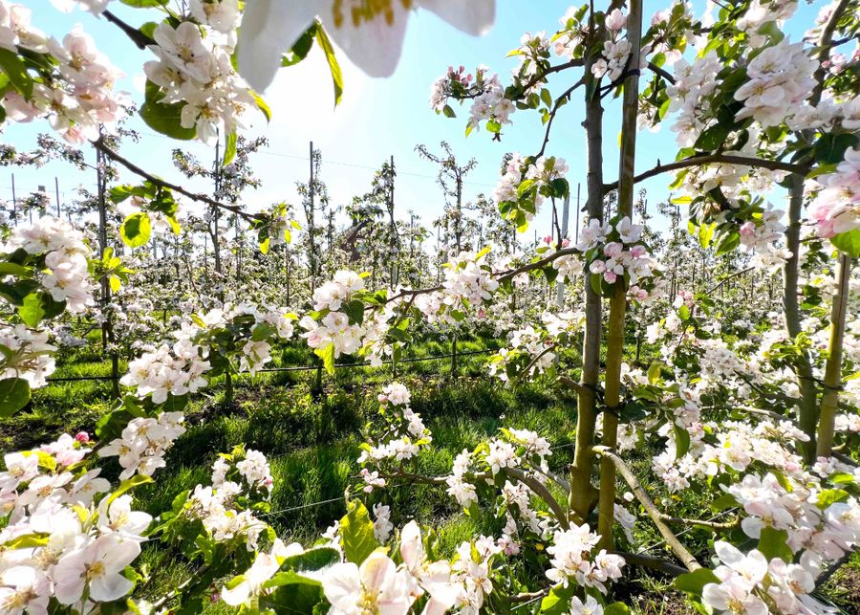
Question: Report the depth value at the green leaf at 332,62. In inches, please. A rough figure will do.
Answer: Approx. 11 inches

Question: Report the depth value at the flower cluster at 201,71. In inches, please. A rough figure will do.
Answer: Approx. 14 inches

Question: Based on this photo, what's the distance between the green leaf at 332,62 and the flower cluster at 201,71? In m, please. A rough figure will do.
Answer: Approx. 0.14 meters

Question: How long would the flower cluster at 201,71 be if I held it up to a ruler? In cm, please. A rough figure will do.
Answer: Approx. 11 centimeters

